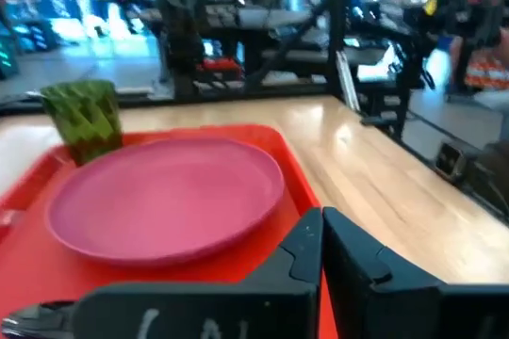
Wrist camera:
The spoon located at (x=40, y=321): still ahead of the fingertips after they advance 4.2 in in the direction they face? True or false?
false
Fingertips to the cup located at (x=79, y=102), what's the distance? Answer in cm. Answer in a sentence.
The cup located at (x=79, y=102) lies roughly 40.7 cm from the fingertips.
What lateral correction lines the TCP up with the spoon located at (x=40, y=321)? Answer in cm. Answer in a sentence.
Compared with the fingertips, the spoon located at (x=40, y=321) sits off to the side by 18.9 cm left.
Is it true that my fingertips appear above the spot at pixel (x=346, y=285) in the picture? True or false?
True.
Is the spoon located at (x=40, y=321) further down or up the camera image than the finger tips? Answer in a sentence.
The spoon located at (x=40, y=321) is further down in the camera image.
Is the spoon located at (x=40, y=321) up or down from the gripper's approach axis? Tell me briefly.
Move down.
